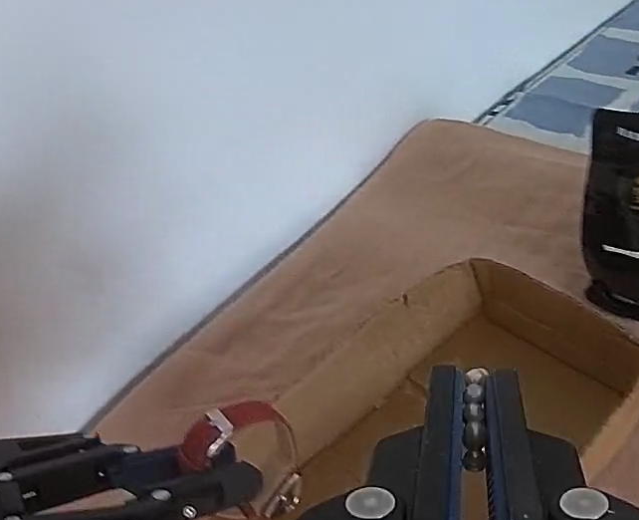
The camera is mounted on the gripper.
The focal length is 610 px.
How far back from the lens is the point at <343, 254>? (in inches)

~22.8 in

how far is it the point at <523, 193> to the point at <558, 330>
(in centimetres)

~20.1 cm

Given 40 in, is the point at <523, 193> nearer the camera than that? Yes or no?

yes

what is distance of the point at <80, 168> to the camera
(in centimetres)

~47.7 cm

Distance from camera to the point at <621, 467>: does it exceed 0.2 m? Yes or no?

yes

